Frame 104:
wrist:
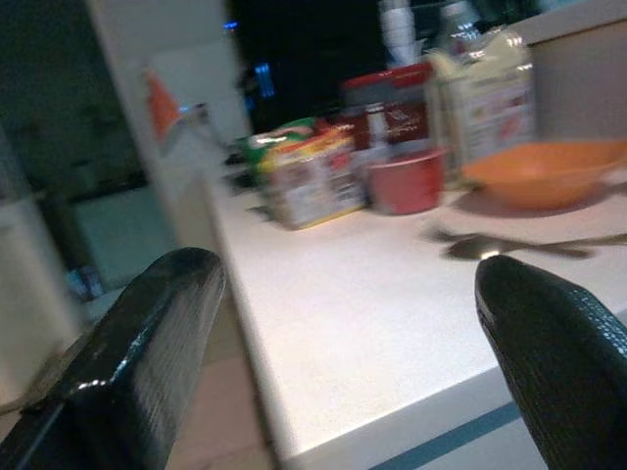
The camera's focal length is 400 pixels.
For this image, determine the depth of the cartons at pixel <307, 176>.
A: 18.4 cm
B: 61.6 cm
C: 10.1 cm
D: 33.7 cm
B
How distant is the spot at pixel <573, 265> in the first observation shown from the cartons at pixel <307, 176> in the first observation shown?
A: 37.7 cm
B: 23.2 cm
A
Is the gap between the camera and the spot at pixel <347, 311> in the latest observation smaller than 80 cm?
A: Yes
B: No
A
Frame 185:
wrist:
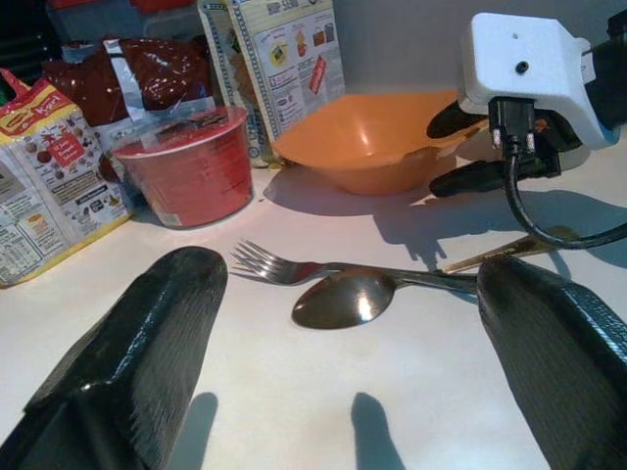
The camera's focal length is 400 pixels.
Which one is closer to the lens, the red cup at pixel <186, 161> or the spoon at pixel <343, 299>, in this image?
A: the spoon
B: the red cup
A
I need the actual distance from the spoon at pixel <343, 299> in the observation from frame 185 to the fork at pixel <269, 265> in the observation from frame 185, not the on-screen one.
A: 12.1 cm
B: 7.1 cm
B
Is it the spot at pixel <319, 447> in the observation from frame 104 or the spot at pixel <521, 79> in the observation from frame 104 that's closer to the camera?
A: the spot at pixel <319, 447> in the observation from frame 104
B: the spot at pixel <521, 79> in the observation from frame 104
A
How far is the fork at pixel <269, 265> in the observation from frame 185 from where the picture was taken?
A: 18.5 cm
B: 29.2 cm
B
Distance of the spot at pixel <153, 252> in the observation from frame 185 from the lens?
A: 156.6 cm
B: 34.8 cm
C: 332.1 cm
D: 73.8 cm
B
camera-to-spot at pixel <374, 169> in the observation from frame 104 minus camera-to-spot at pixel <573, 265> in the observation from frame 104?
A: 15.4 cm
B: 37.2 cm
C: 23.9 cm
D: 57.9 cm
C
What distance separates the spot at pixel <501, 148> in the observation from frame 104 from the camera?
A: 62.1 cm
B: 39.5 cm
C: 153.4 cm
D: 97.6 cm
A
